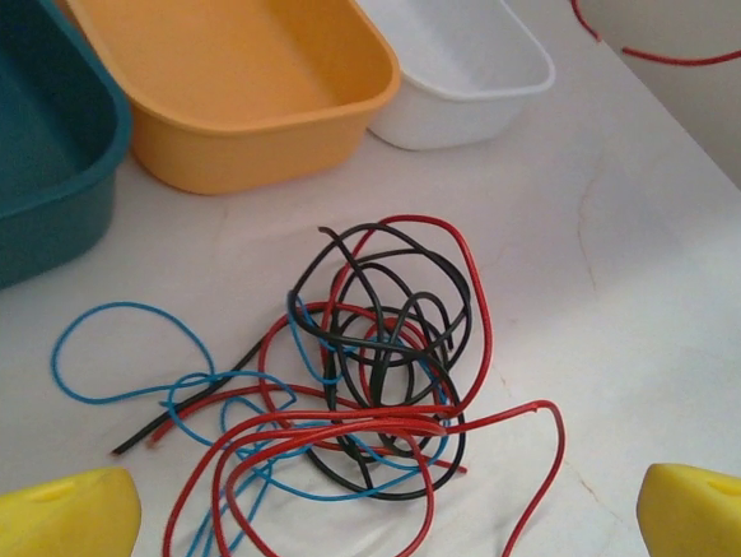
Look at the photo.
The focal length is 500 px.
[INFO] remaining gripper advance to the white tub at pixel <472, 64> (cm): 42.5
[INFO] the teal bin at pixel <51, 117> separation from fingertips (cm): 28.0
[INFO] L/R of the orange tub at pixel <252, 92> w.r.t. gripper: left
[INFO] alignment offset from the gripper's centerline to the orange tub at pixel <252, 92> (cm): 8.9 left and 5.6 up
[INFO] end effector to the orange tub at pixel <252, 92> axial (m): 0.295
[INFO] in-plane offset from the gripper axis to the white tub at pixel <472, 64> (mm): 79 right and 73 up
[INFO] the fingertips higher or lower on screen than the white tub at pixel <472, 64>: lower
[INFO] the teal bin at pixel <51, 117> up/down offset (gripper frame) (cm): 4.8 up
